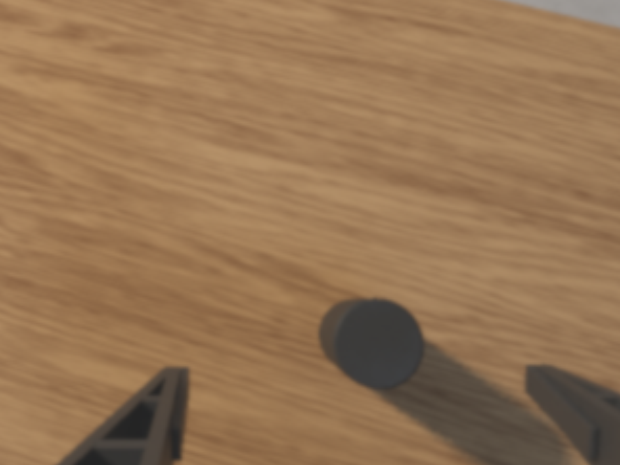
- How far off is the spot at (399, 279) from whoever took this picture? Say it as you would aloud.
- three hundred nineteen millimetres
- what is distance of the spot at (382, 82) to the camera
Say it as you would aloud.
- three hundred twenty-six millimetres
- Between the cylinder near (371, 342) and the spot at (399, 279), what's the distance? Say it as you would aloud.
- seventy-two millimetres
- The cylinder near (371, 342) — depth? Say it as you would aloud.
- two hundred fifty-one millimetres
